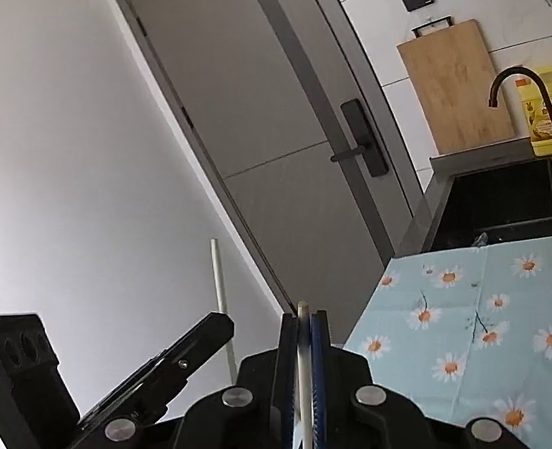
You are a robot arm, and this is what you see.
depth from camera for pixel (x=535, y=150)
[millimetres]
856 mm

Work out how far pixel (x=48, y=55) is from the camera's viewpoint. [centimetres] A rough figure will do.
125 cm

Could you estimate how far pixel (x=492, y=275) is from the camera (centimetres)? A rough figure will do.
58 cm

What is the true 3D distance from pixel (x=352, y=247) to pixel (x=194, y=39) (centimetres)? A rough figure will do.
109 cm

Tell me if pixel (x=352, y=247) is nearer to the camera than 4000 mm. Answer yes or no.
Yes

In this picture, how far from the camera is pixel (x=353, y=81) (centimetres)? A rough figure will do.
115 cm

